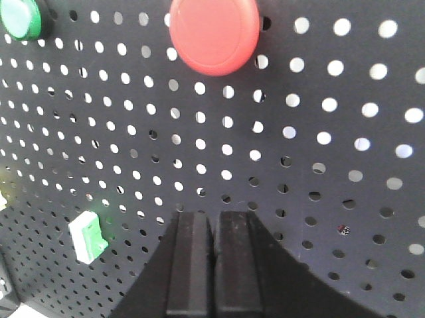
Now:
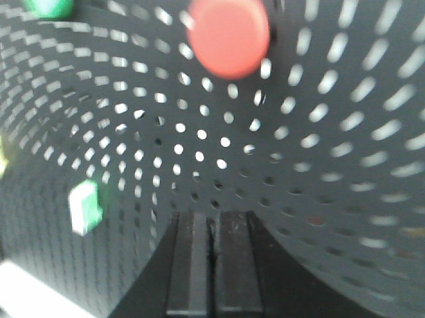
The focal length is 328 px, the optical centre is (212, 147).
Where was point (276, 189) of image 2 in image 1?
[291, 197]
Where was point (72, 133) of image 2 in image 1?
[66, 157]
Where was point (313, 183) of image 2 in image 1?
[332, 186]
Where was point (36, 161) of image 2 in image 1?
[36, 190]
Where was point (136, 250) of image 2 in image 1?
hidden
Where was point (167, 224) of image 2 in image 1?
hidden
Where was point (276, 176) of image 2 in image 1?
[289, 183]
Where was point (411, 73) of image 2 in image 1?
out of view
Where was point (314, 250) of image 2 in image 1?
[343, 262]
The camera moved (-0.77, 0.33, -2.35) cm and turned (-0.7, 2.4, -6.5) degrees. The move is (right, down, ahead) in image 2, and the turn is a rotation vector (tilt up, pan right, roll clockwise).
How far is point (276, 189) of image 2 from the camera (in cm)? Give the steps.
In image 1: (291, 197)
Lens distortion: small
Without the rotation = (291, 197) rotated by (0.7, -2.4, 6.5) degrees = (271, 200)
Parallax in y = 200 - 189 = 11 px
Pixels from centre = 200 - 147 = 53 px
Depth = (focal length * move down - pixels from centre * move ahead) / parallax = (328 * 0.33 - 53 * (-2.35)) / 11 = (108.24 - (-124.55)) / 11 = 232.79 / 11 = 21.2 cm
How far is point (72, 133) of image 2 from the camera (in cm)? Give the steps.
In image 1: (66, 157)
Lens distortion: small
Without the rotation = (66, 157) rotated by (0.7, -2.4, 6.5) degrees = (49, 135)
Parallax in x = 49 - 72 = -23 px
Pixels from centre = 49 - 212 = -163 px
Depth = (focal length * move right - pixels from centre * move ahead) / parallax = (328 * (-0.77) - (-163) * (-2.35)) / (-23) = (-252.56 - 383.05) / (-23) = -635.61 / (-23) = 27.6 cm
